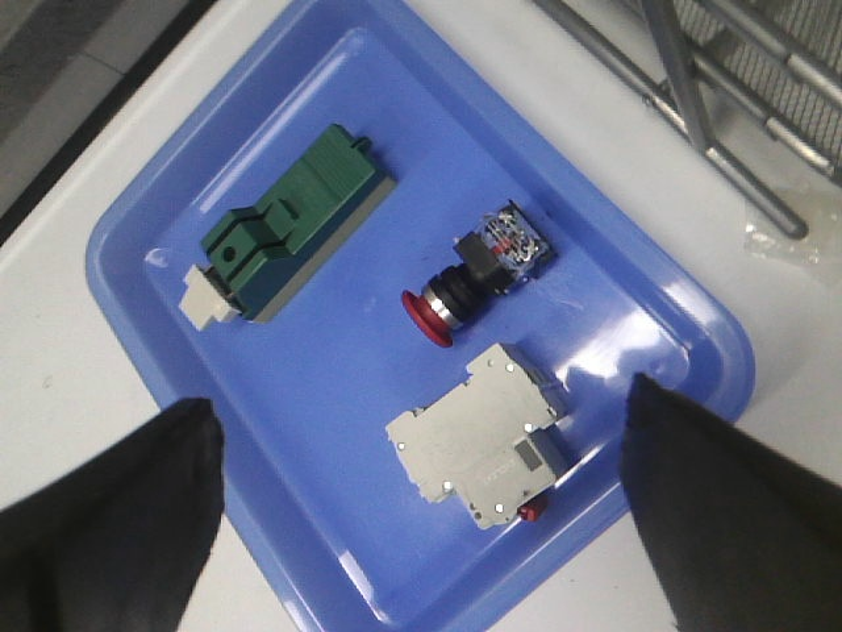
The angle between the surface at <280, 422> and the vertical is 89°.
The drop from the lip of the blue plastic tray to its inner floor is 1.2in.
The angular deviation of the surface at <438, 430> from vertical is 90°.
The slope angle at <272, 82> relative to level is 69°.
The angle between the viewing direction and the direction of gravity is 22°.
